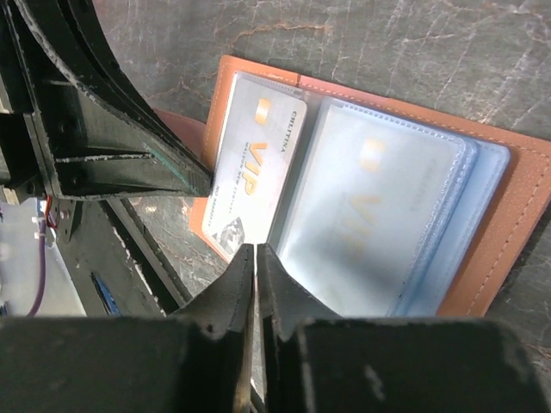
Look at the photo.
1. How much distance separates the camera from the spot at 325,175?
148 mm.
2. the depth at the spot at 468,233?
114 mm.
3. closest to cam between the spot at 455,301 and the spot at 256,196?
The spot at 455,301.
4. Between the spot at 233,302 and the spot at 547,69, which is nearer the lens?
The spot at 233,302.
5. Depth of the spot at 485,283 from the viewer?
116 mm.
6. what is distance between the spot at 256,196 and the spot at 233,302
93 mm.
